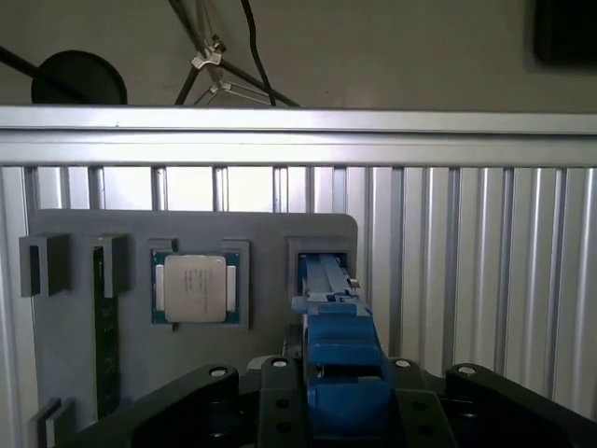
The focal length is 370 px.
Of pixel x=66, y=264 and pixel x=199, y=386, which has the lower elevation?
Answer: pixel x=66, y=264
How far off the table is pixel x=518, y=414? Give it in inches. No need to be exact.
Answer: 7 inches
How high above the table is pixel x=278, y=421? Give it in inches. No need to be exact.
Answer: 7 inches
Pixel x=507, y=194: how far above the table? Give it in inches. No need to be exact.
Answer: 0 inches
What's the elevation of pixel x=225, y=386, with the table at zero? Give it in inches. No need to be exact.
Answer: 6 inches
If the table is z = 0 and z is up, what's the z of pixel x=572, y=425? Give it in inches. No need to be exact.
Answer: 7 inches
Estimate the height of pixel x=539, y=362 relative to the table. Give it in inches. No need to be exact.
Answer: 0 inches
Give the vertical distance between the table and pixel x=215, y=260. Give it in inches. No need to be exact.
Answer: 1 inch
